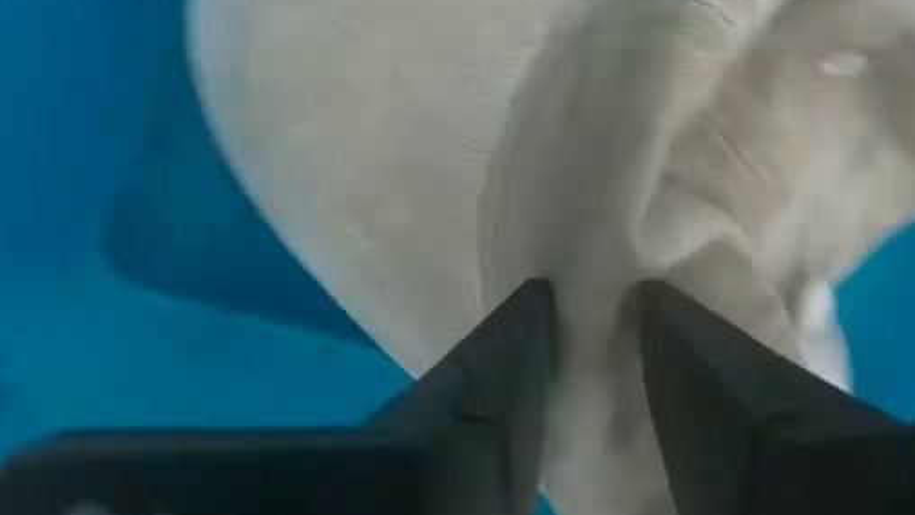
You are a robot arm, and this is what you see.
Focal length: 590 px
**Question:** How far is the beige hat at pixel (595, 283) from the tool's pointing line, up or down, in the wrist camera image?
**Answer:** 0.6 centimetres up.

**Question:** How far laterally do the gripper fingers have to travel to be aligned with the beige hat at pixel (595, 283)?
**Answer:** 0.2 centimetres left.

